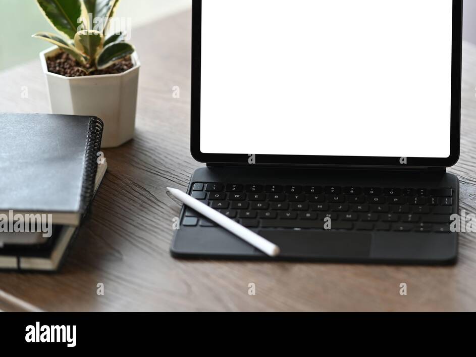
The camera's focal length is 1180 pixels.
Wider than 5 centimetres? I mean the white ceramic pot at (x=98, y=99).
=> yes
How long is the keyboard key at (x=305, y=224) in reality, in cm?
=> roughly 8.2 centimetres
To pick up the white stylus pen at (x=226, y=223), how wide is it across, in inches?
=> roughly 0.4 inches
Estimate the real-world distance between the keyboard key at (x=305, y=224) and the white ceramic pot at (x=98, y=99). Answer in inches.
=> roughly 10.8 inches
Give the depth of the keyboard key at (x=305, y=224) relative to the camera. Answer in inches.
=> roughly 42.0 inches
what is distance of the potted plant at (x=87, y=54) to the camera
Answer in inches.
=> roughly 47.1 inches
